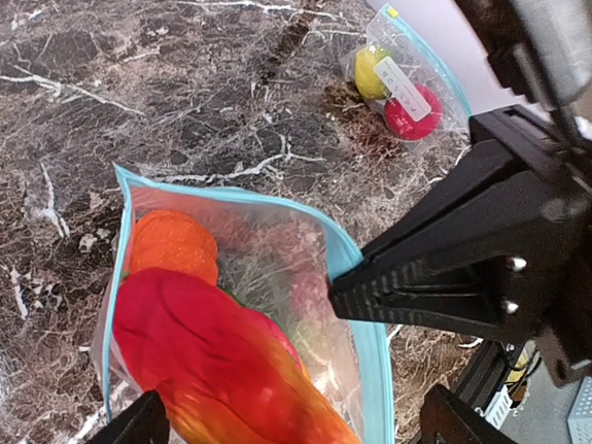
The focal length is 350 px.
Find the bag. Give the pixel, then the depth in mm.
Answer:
(266,247), 316 mm

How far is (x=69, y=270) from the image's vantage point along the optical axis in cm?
22.9

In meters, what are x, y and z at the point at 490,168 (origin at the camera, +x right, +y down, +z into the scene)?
(0.064, -0.017, 0.103)

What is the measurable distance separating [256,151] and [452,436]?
1.024 ft

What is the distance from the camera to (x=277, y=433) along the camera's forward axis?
3.96 inches

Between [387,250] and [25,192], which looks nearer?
[387,250]

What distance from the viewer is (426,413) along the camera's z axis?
0.089 meters

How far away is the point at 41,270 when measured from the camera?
0.218 meters

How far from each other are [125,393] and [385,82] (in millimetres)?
425

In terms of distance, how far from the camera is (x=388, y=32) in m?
0.385

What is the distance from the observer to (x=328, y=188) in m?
0.375

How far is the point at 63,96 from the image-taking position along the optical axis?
26.7cm

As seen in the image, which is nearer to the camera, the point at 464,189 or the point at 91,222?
the point at 464,189

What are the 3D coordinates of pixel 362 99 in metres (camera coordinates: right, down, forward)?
(0.092, -0.168, 0.460)

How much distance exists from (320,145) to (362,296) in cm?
29.8

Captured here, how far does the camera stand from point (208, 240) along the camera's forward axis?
212 millimetres

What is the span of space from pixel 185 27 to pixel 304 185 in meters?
0.238

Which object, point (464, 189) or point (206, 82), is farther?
point (206, 82)
